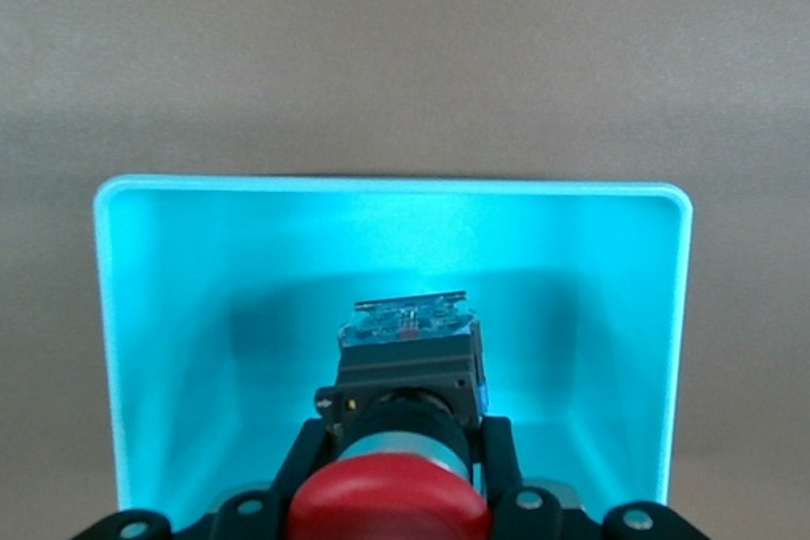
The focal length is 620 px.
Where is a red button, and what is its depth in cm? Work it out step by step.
Location: (382, 524)
Opposite edges: (288, 524), (489, 524)
Apparent span = 489 - 288 = 201 px
True span ~ 3.6 cm
Depth = focal length * true span / apparent span = 620 * 3.6 / 201 = 11.1 cm
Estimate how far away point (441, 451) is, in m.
0.123
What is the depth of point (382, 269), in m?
0.225
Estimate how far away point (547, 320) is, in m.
0.230
